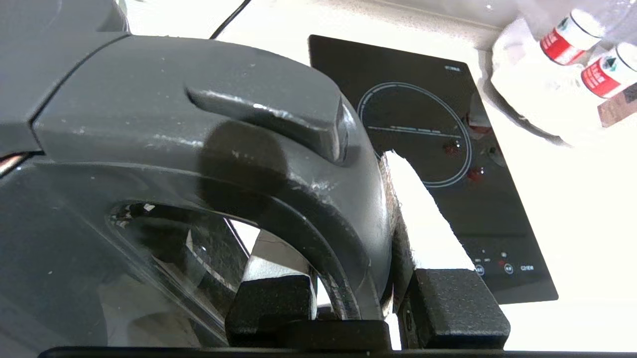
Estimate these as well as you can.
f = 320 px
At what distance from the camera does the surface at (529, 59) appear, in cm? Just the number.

56.3

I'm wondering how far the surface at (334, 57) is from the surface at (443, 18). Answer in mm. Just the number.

238

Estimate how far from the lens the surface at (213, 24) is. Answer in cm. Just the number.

49.9

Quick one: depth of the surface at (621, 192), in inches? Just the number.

21.8

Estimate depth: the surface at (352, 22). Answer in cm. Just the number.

57.5

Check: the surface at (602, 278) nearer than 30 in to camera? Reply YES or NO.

YES

